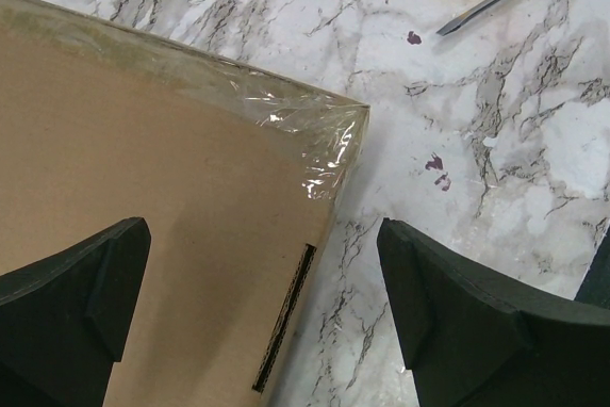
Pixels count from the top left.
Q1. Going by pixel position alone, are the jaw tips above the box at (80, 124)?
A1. No.

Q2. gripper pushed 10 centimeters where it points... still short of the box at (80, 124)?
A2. no

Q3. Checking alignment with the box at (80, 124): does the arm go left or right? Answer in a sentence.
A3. The box at (80, 124) lies to the gripper's left.

